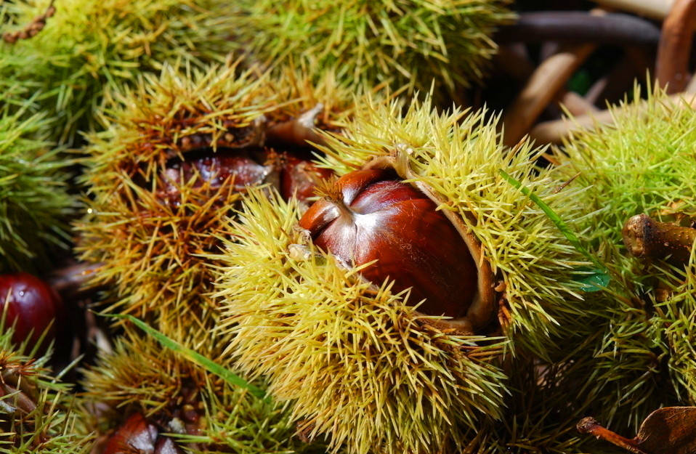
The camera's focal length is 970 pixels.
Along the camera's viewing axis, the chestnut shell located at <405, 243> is 15 centimeters out.
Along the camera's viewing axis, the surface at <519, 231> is 15 centimeters out.
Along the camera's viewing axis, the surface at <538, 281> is 15 centimeters out.
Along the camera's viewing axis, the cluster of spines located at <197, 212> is 17 centimeters out.
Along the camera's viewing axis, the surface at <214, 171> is 18 centimeters out.
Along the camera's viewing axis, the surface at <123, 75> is 20 centimeters out.
